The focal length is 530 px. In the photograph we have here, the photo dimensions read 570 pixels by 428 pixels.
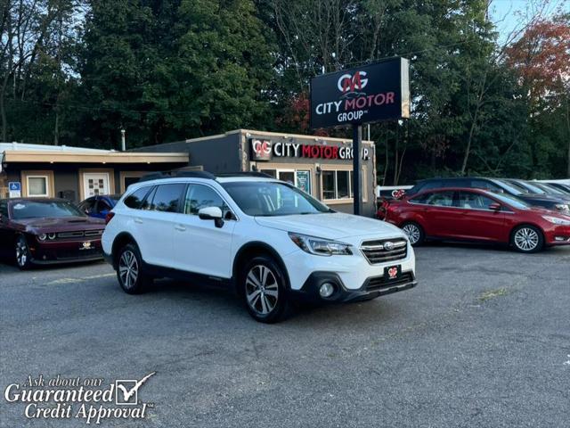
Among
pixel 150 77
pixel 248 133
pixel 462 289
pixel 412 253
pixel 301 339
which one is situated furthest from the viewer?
pixel 150 77

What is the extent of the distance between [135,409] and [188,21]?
27.7 meters

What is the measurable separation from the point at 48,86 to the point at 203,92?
9.46 m

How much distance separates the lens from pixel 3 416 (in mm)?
3791

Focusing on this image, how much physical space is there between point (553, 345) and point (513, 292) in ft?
8.69

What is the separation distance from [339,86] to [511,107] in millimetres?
23516

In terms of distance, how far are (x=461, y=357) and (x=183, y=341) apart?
277cm

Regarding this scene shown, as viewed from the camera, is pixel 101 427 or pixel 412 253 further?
pixel 412 253

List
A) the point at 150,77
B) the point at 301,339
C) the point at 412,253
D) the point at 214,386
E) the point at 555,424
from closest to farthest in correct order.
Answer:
the point at 555,424 → the point at 214,386 → the point at 301,339 → the point at 412,253 → the point at 150,77

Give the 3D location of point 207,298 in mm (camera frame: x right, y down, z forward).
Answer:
(-1116, 1220, 7648)

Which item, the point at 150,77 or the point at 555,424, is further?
the point at 150,77

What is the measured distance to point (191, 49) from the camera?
27016 millimetres

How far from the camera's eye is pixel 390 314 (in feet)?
21.2

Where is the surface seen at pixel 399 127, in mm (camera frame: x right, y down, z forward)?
(7230, -5430, 33344)

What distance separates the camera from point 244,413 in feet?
12.5

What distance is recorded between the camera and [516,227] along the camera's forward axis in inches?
472

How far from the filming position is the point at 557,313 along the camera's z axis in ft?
21.0

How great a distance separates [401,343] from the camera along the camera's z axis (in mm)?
5305

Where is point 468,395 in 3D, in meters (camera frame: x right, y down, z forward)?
(1.39, 1.38, 4.02)

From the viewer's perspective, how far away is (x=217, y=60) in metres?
28.0

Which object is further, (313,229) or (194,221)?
(194,221)

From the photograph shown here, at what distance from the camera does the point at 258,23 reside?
101 feet

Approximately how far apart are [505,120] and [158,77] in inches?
885
